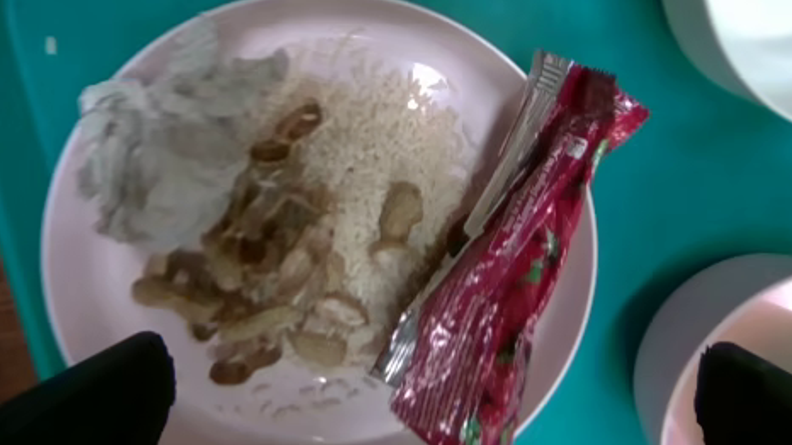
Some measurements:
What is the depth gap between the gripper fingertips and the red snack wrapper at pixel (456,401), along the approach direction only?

4.9 centimeters forward.

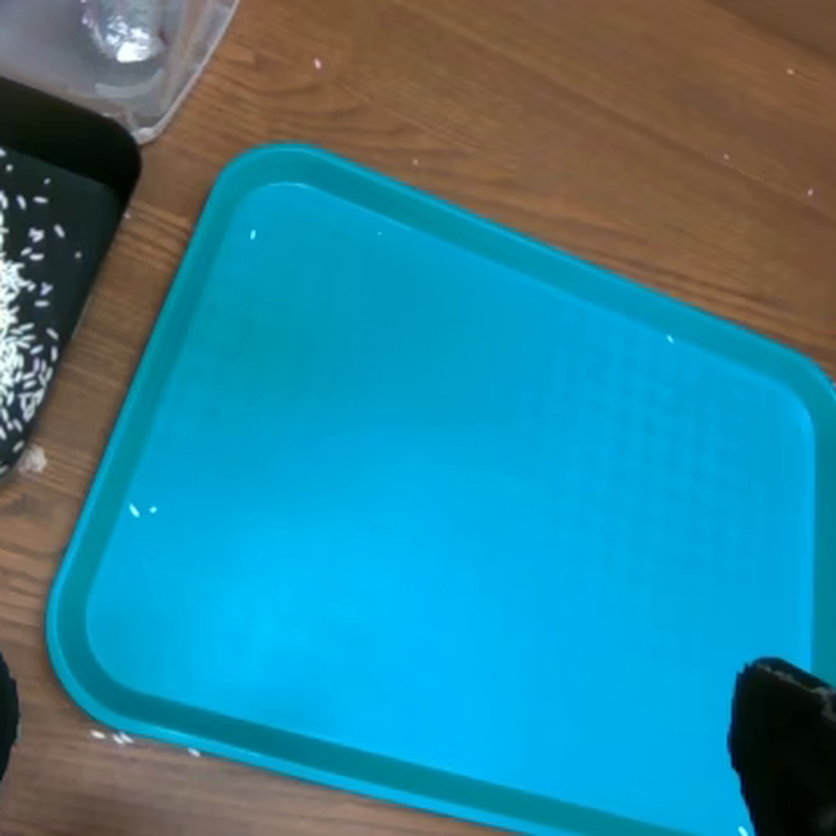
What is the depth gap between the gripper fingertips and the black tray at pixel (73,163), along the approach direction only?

31.9 centimeters forward.

